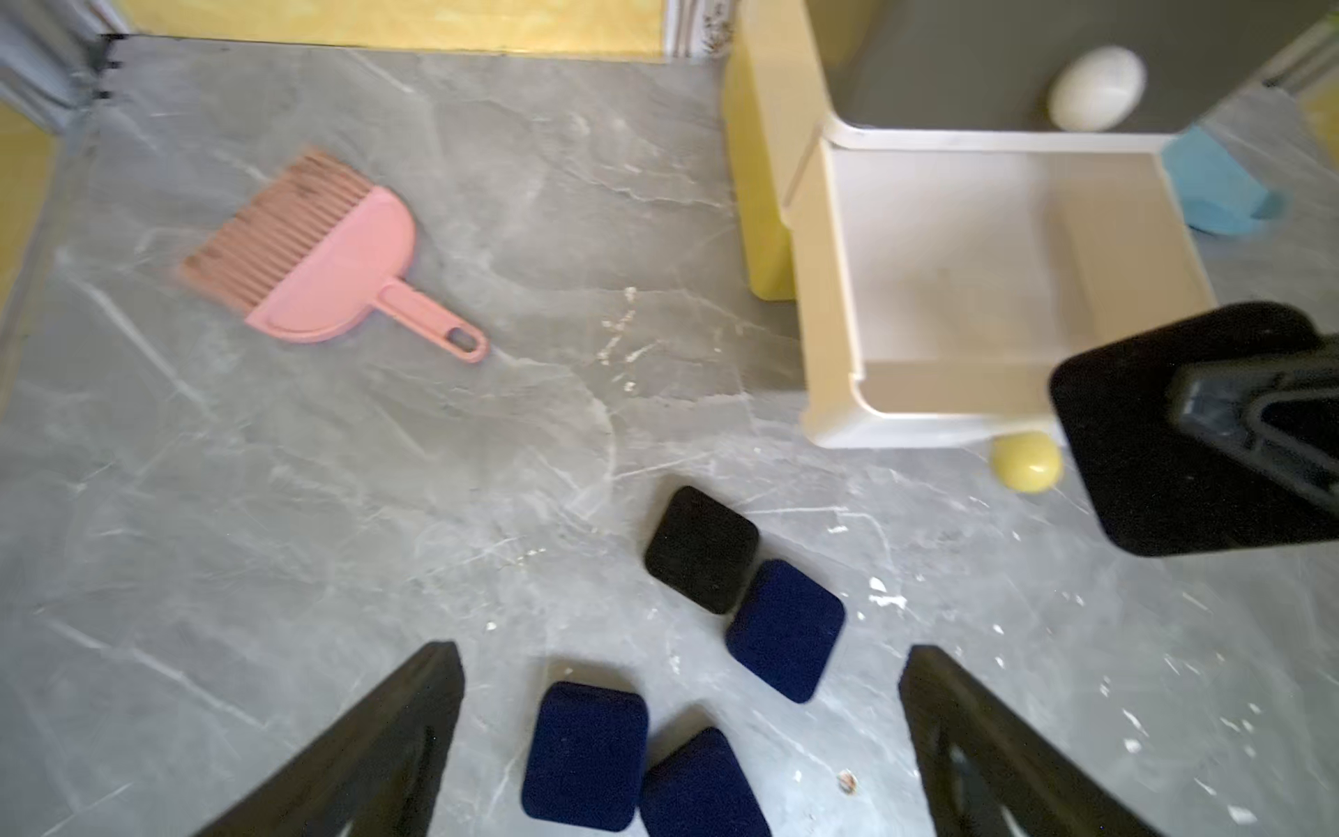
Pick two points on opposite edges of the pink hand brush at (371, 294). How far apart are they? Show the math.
Real size ≈ 18.7 cm
Edge pixels: (246, 206), (467, 361)
Size in pixels = √((467 - 246)² + (361 - 206)²) = 270 px
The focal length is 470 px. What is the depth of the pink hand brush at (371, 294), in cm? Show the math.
Distance = focal length × real size / size in pixels = 470 × 18.7 / 270 = 32.6 cm
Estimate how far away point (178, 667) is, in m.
0.244
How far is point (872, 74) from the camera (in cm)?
19.8
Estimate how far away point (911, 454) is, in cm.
32.9
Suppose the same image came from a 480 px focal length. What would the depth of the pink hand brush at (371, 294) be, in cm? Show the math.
Distance = focal length × real size / size in pixels = 480 × 18.7 / 270 = 33.2 cm
